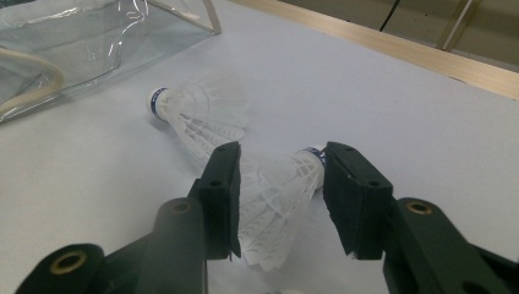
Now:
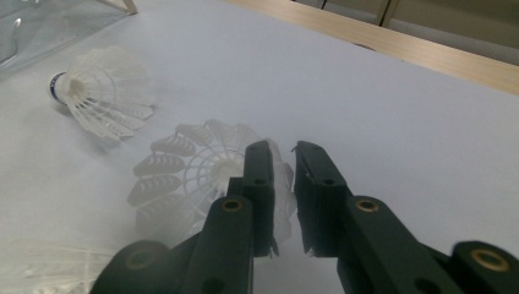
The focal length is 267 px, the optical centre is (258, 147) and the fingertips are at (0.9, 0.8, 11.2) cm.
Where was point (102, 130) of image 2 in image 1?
[198, 149]
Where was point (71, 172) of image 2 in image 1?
[167, 189]
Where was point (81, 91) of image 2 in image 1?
[177, 107]
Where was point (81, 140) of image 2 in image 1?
[174, 157]
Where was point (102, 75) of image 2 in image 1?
[199, 93]
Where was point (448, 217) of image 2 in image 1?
out of view
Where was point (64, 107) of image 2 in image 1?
[159, 121]
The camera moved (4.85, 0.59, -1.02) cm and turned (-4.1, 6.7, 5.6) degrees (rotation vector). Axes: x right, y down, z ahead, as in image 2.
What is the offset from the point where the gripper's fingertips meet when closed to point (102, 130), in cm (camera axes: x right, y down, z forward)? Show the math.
In image 1: (198, 149)
Lens distortion: small
With the camera's turn undone = (198, 149) rotated by (4.1, -6.7, -5.6) degrees = (164, 137)
Parallax in x = 164 - 102 = 62 px
Pixels from centre = 164 - 258 = -94 px
Depth = (focal length × move right - pixels from centre × move ahead) / parallax = (267 × 4.85 - (-94) × (-1.02)) / 62 = (1294.95 - 95.88) / 62 = 1199.07 / 62 = 19.3 cm
Right of the camera ≈ -11.5 cm
Down from the camera ≈ -1.2 cm
From the fingertips = (right, down, depth) - fingertips = (-11.5, -1.2, 19.3) - (0.9, 0.8, 11.2) = (-12.4, -2.0, 8.1) cm
Would the fingertips close on that exact spot? no
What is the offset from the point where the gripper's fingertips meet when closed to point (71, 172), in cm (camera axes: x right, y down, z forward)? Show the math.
In image 1: (167, 189)
Lens distortion: small
With the camera's turn undone = (167, 189) rotated by (4.1, -6.7, -5.6) degrees = (136, 182)
Parallax in x = 136 - 71 = 65 px
Pixels from centre = 136 - 258 = -122 px
Depth = (focal length × move right - pixels from centre × move ahead) / parallax = (267 × 4.85 - (-122) × (-1.02)) / 65 = (1294.95 - 124.44) / 65 = 1170.51 / 65 = 18.0 cm
Right of the camera ≈ -12.8 cm
Down from the camera ≈ 1.7 cm
From the fingertips = (right, down, depth) - fingertips = (-12.8, 1.7, 18.0) - (0.9, 0.8, 11.2) = (-13.7, 0.9, 6.8) cm
Would the fingertips close on that exact spot? no
